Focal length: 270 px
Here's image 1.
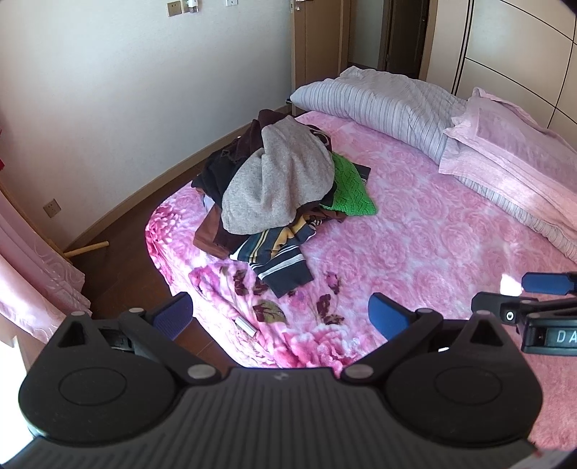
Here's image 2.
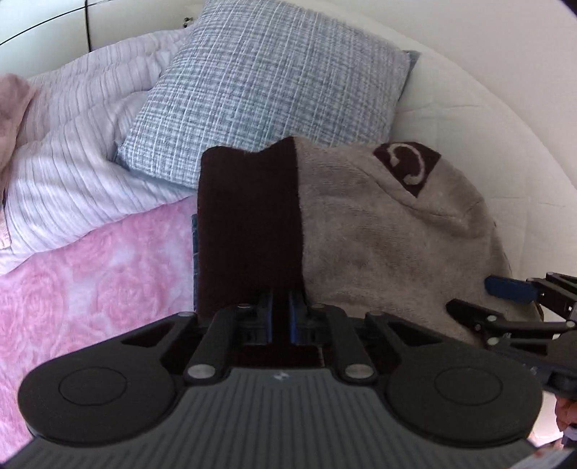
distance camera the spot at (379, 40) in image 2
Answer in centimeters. About 36.1 cm.
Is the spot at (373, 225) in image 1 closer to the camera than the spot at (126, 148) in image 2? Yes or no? No.
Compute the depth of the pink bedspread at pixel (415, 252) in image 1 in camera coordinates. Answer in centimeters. About 57.6 cm.
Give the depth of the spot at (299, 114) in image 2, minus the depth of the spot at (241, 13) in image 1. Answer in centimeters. -102.6 cm.
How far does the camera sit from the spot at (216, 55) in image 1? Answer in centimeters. About 144.8 cm.
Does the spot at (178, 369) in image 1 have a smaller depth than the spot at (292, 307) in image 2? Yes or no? Yes.
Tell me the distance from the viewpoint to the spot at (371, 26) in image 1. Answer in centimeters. About 206.6 cm.
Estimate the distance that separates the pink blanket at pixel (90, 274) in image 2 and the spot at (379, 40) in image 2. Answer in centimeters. About 63.0 cm.
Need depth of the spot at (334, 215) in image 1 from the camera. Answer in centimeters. About 63.4 cm.
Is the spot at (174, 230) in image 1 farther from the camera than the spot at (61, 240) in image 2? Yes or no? Yes.
